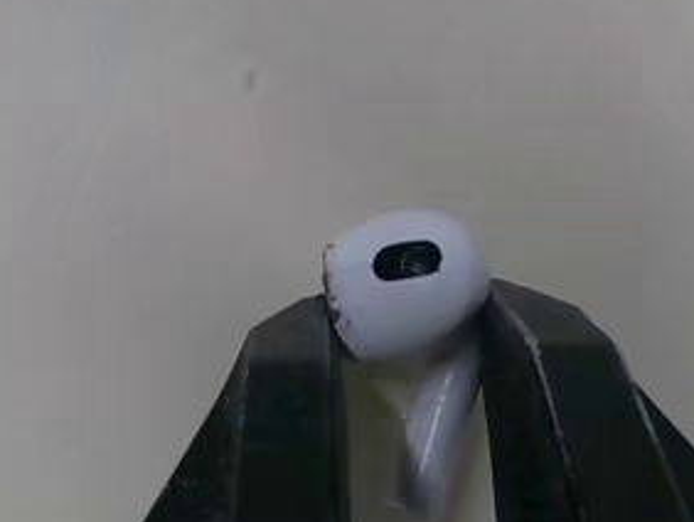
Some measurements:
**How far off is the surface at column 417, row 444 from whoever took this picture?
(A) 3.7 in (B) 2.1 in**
(A)

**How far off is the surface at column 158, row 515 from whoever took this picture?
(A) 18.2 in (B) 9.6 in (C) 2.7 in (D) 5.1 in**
(C)

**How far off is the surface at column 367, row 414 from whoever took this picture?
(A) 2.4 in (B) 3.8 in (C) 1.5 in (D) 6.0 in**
(B)

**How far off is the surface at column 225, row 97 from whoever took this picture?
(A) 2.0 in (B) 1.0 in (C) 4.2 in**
(C)

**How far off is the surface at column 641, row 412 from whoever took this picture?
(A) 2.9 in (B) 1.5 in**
(A)

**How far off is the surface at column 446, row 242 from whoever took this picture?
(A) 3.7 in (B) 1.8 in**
(A)

